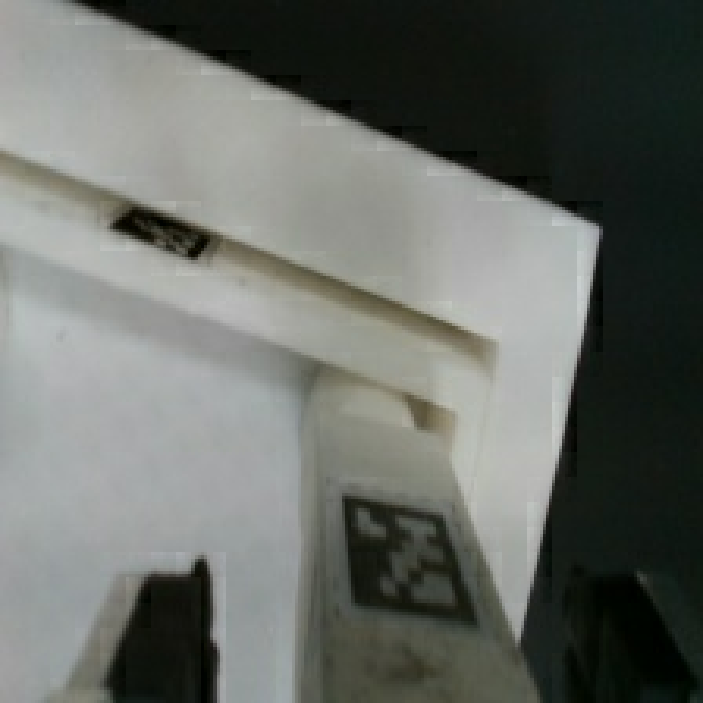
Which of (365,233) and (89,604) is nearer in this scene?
(365,233)

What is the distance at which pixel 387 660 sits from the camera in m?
0.069

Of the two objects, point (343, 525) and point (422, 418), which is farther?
point (422, 418)

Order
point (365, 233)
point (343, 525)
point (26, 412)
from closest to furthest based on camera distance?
point (343, 525) → point (365, 233) → point (26, 412)

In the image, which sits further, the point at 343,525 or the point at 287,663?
the point at 287,663

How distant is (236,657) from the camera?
6.21 inches

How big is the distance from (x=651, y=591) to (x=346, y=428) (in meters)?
0.061

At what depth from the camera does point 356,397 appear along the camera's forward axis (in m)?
0.123

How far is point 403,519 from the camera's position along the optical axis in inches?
3.64

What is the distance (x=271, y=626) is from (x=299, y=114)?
0.094 meters

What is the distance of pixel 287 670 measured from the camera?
0.159 m

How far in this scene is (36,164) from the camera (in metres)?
0.108

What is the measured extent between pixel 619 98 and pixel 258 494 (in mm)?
122

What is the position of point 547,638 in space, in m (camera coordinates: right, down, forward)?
(0.064, 0.055, 0.166)

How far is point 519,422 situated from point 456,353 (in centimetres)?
1.9

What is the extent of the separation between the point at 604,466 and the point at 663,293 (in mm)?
34

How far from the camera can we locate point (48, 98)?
0.104 m

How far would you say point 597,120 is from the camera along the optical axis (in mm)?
140

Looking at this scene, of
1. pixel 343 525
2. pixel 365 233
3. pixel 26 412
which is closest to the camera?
pixel 343 525

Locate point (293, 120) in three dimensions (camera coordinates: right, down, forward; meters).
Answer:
(-0.014, -0.027, 0.106)

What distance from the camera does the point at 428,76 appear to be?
135mm

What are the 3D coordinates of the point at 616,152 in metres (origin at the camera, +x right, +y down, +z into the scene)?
(0.074, -0.031, 0.142)

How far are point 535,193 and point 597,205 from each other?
0.062ft
